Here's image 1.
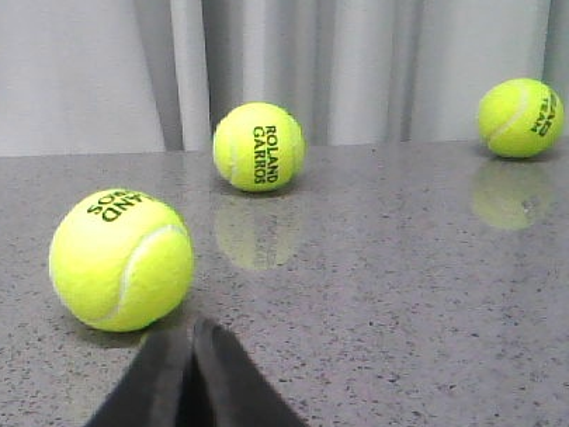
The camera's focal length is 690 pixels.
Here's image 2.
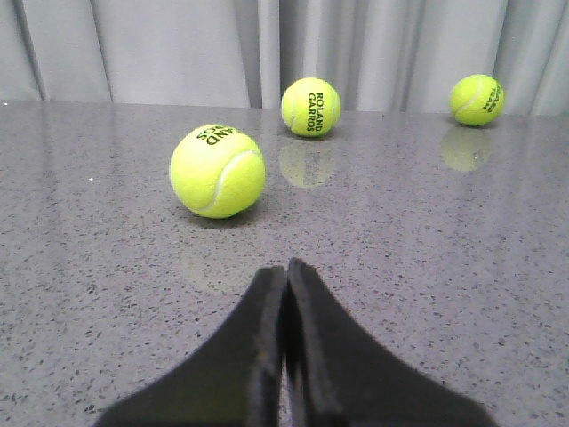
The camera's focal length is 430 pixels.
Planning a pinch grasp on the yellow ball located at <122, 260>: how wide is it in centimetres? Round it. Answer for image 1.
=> ~7 cm
